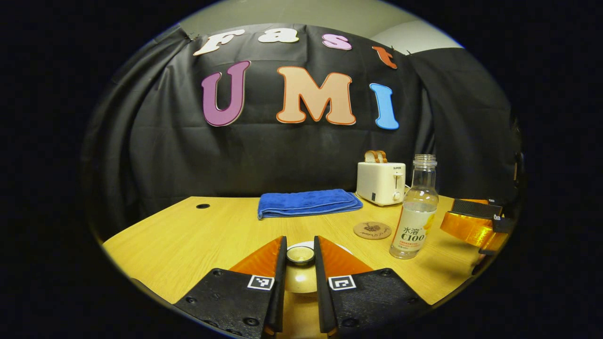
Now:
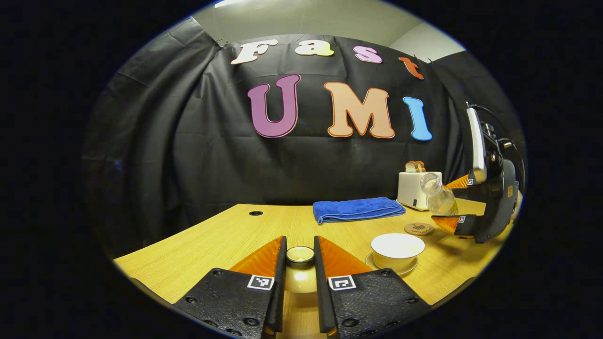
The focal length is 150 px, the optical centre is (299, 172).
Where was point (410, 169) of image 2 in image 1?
[370, 159]
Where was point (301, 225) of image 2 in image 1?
[241, 220]
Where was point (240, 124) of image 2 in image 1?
[191, 114]
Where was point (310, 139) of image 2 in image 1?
[259, 126]
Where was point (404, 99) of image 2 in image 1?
[371, 85]
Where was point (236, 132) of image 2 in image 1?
[187, 122]
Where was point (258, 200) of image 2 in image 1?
[210, 193]
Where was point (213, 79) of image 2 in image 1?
[173, 72]
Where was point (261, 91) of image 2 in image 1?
[214, 79]
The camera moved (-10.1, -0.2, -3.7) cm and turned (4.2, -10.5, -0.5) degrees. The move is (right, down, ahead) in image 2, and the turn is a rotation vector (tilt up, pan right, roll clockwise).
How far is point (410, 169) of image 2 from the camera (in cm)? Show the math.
Same point in image 1: (370, 159)
Lens distortion: too large to triangulate
Estimated depth: about 51.0 cm
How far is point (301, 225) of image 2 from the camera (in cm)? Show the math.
Same point in image 1: (241, 220)
Lens distortion: too large to triangulate
Estimated depth: about 43.4 cm
